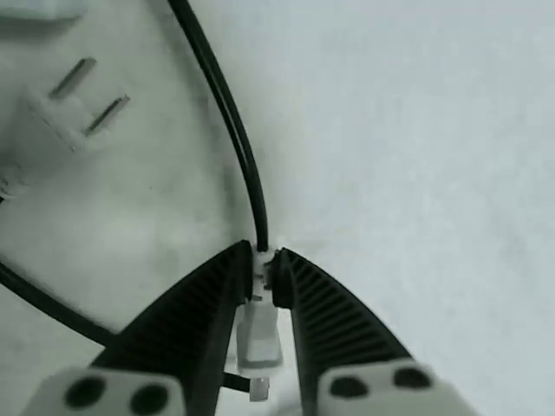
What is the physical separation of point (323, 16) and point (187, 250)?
8.6cm

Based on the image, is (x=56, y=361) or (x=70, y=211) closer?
(x=70, y=211)

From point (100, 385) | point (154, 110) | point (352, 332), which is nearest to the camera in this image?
point (100, 385)

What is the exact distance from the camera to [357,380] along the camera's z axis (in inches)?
2.97

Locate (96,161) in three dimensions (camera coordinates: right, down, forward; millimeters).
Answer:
(-56, -13, 125)

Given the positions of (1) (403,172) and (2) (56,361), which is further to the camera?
(2) (56,361)

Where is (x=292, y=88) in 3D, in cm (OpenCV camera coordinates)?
(0.6, -3.4, 11.7)

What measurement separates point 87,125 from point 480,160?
0.122 metres

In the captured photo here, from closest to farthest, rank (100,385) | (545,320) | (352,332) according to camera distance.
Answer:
(100,385)
(352,332)
(545,320)

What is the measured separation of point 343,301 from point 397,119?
57 mm

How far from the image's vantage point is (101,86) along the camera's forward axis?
117mm

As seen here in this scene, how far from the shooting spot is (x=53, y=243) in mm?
137

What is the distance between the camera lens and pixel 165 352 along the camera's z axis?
0.277 ft

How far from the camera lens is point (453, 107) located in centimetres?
11.8

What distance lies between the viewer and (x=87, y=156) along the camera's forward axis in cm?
12.4

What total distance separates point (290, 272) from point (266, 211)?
22 mm

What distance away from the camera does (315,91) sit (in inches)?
4.61

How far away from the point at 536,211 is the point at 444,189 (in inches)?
1.27

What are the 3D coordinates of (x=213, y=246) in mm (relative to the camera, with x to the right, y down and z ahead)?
(-21, 15, 137)

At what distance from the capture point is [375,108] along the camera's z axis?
119 mm

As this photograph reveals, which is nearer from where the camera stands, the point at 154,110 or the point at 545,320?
the point at 154,110

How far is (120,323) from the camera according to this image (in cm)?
15.0

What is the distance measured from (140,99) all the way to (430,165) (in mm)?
92
